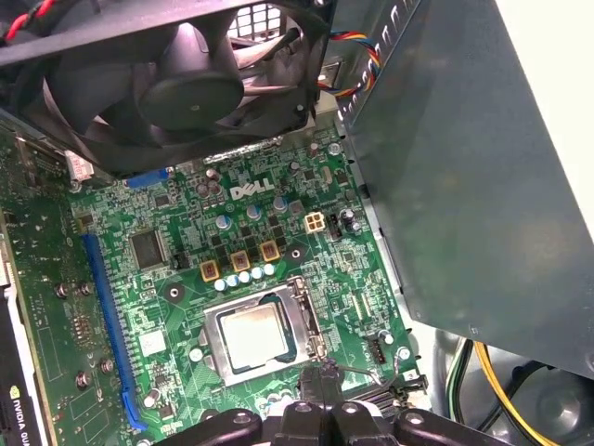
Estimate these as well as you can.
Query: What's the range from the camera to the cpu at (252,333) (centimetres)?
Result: 21.0cm or so.
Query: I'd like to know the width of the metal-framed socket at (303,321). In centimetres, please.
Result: 6.0cm, roughly.
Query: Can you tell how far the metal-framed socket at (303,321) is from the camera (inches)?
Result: Somewhere near 8.4in.
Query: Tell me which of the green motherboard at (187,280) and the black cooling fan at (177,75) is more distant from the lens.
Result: Looks like the green motherboard.
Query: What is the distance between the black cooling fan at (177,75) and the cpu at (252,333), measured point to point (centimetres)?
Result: Looks like 14.4cm.
